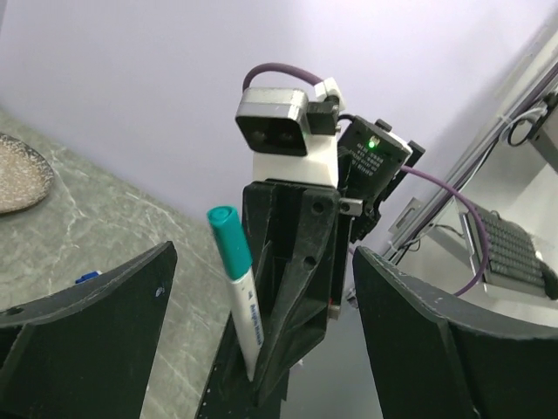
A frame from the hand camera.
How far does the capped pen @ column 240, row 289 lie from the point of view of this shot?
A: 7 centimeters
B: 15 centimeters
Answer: B
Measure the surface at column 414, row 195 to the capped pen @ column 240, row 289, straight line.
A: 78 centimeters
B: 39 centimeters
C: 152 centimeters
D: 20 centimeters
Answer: A
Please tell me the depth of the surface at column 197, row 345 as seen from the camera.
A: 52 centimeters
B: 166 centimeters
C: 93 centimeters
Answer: A
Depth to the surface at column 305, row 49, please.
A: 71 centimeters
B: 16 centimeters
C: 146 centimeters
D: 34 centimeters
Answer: A
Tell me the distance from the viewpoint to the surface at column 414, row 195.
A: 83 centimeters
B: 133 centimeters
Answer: A
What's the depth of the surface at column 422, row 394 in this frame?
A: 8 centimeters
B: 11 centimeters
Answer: A
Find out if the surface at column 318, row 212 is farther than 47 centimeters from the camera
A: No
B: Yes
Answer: A
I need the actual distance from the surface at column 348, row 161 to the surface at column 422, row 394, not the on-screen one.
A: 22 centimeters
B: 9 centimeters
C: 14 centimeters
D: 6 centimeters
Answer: A
